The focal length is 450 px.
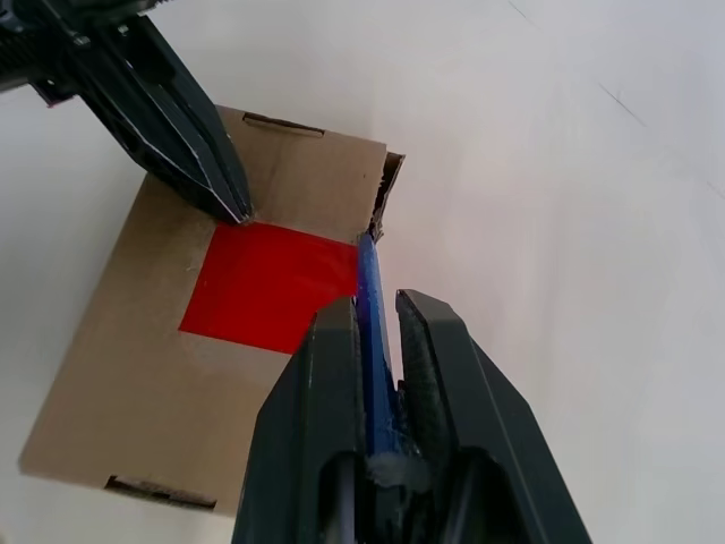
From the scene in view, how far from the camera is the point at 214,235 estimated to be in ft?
0.52

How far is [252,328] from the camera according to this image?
0.15 metres

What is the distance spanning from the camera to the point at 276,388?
0.07 metres

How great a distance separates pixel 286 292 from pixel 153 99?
7.5 centimetres

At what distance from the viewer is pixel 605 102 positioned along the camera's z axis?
0.29 metres

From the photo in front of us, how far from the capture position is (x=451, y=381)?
6.5 cm

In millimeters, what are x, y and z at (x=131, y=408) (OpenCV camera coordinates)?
(-66, 41, 131)

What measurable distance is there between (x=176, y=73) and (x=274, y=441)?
13.2 centimetres

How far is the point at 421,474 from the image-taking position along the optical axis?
6.1 centimetres

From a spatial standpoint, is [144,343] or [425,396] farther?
[144,343]

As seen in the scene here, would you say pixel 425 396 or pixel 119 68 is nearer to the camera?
pixel 425 396

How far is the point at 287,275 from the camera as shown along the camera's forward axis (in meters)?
0.16

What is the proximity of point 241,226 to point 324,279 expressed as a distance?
35 mm

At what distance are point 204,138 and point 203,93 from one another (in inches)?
0.67

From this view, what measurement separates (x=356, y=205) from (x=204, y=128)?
0.06 m

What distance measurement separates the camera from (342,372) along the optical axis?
2.64 inches

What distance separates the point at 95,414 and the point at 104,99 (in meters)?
0.10

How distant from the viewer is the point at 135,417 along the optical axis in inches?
5.13

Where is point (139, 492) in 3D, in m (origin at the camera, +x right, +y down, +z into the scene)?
(-0.060, 0.062, 0.123)

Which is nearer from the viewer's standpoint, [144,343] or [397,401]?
[397,401]

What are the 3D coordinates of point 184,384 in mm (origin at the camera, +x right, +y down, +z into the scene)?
(-52, 35, 136)
